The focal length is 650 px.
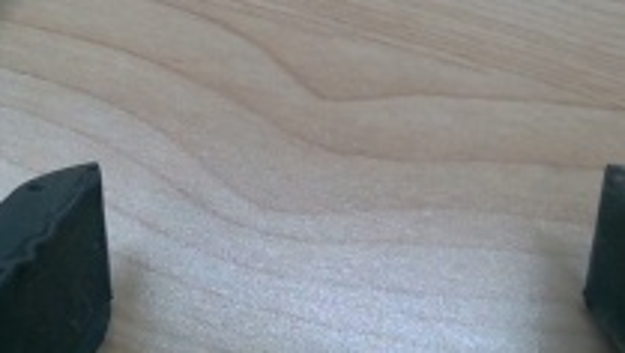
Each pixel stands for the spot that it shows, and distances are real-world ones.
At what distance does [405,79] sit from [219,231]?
47mm

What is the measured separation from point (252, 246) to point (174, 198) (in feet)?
0.054

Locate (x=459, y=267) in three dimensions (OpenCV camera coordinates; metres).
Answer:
(0.024, 0.015, 0.110)

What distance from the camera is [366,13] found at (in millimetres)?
135

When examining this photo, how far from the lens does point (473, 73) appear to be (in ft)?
0.420

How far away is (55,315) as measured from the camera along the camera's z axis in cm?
7.3

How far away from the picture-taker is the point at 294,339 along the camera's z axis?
0.103 m

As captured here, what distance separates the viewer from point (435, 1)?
0.447ft

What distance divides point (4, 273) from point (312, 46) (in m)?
0.082

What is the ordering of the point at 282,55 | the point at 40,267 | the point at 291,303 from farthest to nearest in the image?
1. the point at 282,55
2. the point at 291,303
3. the point at 40,267

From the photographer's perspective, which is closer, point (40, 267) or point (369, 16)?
point (40, 267)

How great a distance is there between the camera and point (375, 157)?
0.390 feet

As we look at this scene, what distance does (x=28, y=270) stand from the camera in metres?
0.067

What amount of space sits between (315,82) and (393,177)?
0.082 feet

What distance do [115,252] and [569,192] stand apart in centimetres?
8.0

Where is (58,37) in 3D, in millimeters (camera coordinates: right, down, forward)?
(-51, -28, 129)

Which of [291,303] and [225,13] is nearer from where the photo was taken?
[291,303]

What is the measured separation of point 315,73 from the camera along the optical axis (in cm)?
12.7

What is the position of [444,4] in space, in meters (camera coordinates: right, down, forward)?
(0.027, -0.036, 0.136)

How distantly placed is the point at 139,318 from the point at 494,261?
0.059 m

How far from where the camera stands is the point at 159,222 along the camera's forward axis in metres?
0.112

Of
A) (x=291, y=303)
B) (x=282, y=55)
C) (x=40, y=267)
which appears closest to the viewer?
(x=40, y=267)
